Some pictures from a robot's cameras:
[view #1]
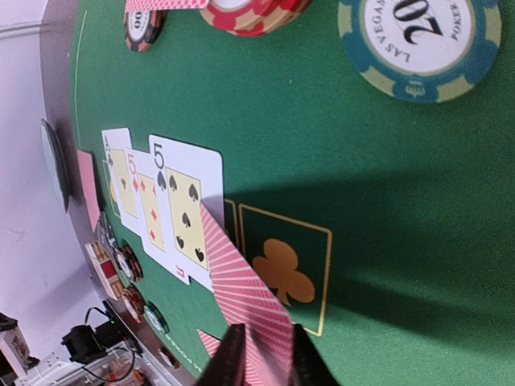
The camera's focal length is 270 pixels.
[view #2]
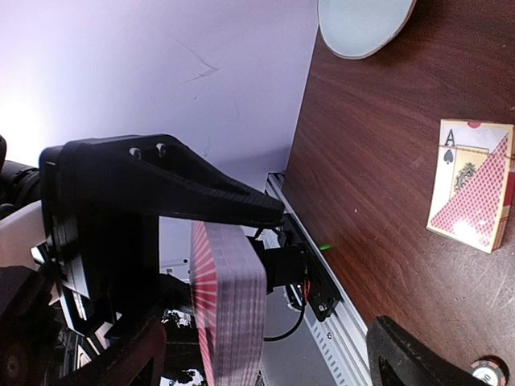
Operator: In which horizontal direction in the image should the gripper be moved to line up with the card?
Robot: Right.
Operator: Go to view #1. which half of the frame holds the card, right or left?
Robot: Left.
